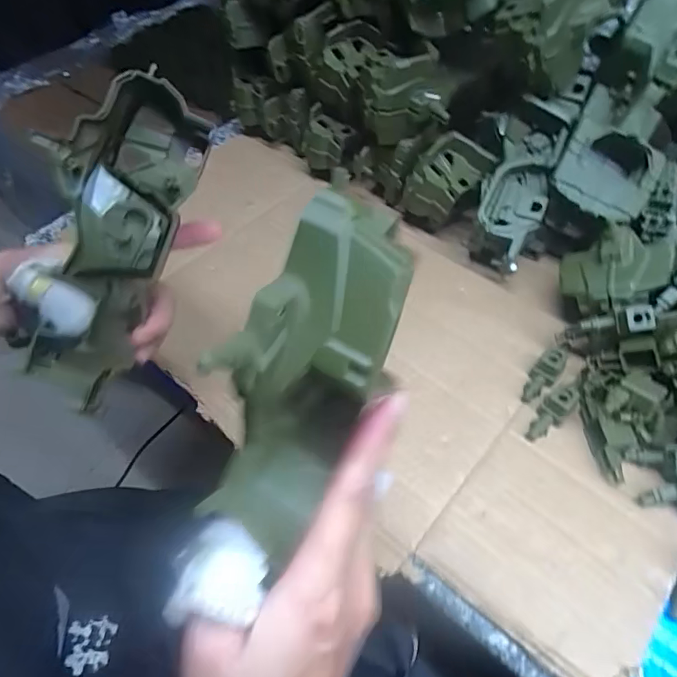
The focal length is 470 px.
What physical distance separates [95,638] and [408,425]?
25.7 centimetres

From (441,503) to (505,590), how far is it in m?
0.063

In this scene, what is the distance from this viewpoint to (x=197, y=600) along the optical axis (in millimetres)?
153

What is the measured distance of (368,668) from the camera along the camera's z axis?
0.372m

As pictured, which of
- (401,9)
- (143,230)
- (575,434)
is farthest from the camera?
(401,9)

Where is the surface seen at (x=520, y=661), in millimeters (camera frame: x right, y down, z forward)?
(107, 189, 277)

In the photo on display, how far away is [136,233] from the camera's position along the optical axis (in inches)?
10.53

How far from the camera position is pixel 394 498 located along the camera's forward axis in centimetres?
32.6

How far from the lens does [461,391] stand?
0.378 metres

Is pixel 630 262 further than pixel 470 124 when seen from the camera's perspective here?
No

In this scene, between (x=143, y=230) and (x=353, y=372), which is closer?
(x=353, y=372)

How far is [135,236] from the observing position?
0.878ft

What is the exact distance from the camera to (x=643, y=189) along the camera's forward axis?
1.257 feet

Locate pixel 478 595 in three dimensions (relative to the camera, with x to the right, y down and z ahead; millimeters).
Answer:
(86, 159, 292)

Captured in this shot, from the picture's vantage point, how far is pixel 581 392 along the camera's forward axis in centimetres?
35.6

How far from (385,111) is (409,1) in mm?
82

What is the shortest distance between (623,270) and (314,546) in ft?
1.087

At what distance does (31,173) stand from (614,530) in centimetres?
191.9

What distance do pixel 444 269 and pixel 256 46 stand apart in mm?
315

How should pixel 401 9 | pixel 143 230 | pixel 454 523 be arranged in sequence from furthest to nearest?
pixel 401 9
pixel 454 523
pixel 143 230

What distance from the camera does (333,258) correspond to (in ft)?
0.456

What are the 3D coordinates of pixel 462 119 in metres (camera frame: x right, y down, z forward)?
(0.122, -0.216, 0.465)

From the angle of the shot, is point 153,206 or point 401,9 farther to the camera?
point 401,9
